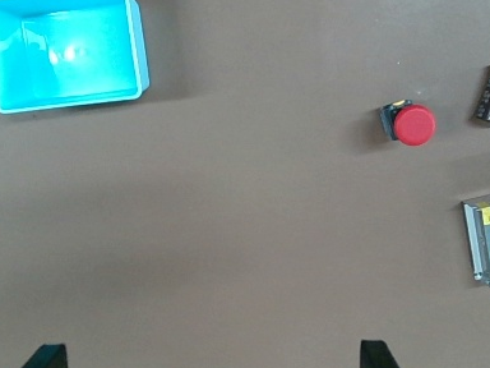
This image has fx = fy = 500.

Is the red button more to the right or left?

right

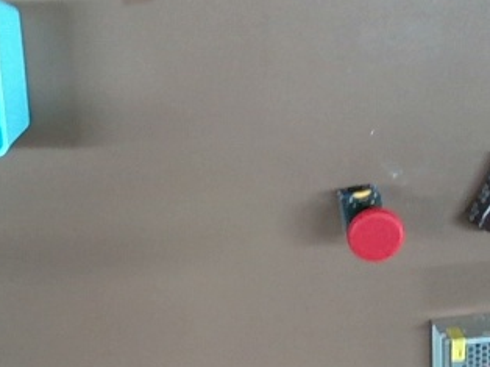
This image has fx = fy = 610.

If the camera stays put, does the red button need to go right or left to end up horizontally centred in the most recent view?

left

